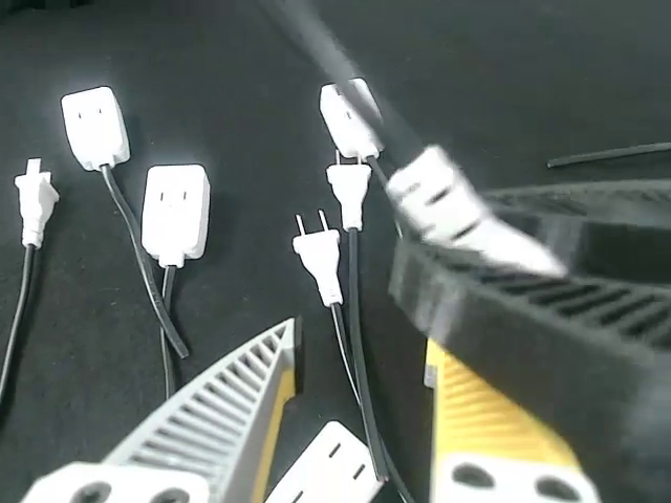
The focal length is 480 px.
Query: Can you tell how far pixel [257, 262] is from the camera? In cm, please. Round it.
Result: Roughly 25 centimeters.
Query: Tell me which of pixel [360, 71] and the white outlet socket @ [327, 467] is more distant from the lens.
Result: Pixel [360, 71] is further away.
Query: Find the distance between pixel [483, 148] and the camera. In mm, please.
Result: It's about 301 millimeters away.
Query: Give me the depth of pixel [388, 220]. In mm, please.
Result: 270 millimeters from the camera.
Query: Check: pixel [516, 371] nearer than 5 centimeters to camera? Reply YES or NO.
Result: NO
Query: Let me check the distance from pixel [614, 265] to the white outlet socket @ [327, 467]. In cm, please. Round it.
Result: Approximately 13 centimeters.
